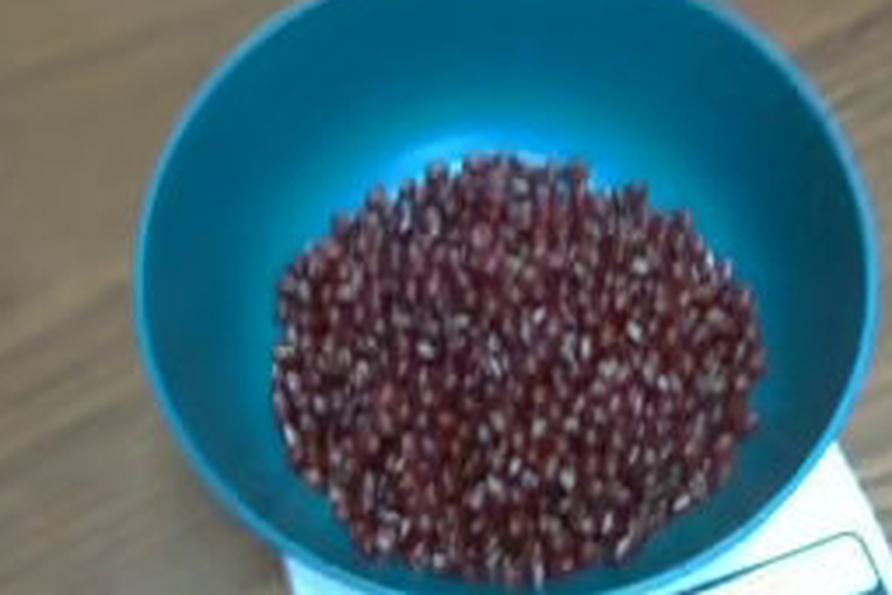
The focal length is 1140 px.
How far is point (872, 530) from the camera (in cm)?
30.6
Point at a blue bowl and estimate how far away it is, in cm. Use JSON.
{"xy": [480, 50], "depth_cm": 32.2}
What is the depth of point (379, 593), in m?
0.22
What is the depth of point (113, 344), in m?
0.36
